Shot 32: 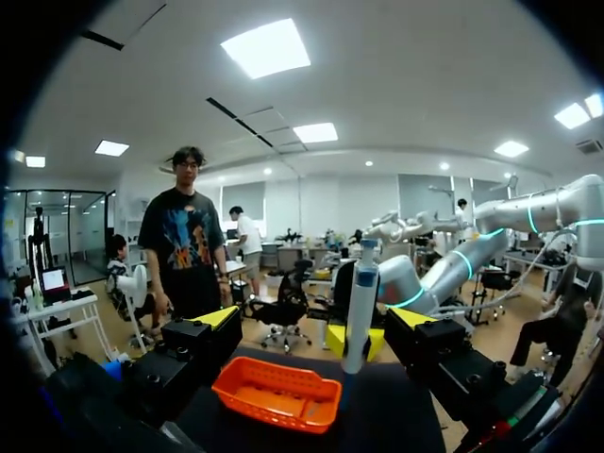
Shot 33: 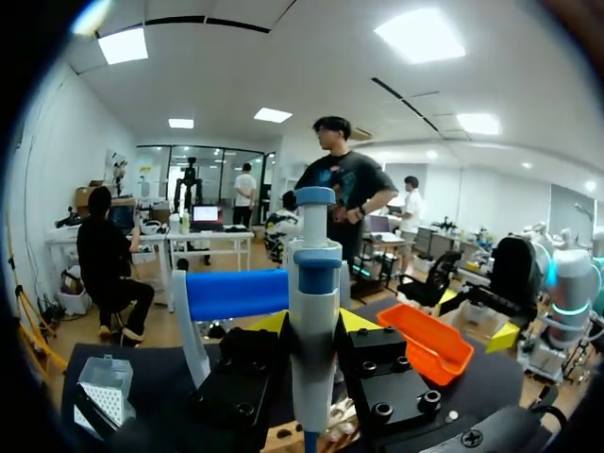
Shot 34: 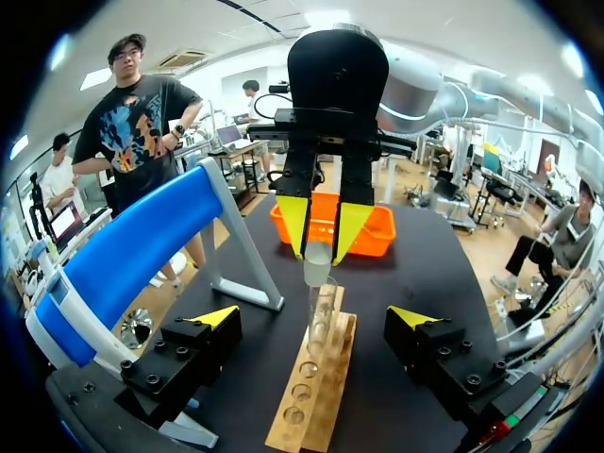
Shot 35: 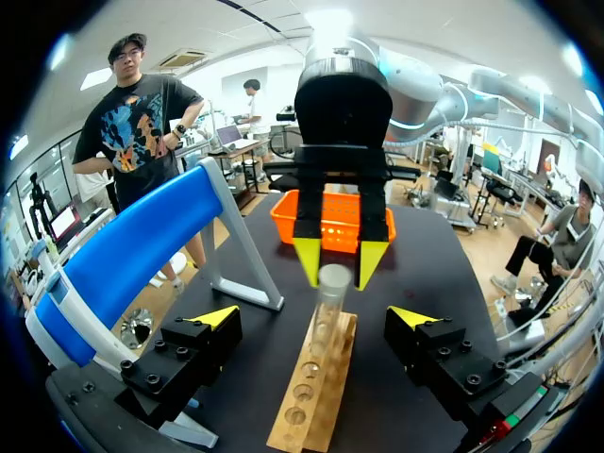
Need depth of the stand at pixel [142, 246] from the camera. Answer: I'd estimate 0.14 m.
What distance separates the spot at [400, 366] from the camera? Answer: 0.25 m.
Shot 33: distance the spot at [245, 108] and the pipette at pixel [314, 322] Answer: Around 3.85 m, point to point.
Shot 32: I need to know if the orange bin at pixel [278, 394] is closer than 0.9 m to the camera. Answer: yes
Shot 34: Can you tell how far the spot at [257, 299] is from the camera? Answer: Roughly 0.36 m.
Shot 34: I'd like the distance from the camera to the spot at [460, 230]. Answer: That's 1.84 m.
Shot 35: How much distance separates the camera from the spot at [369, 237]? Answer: 0.14 m.
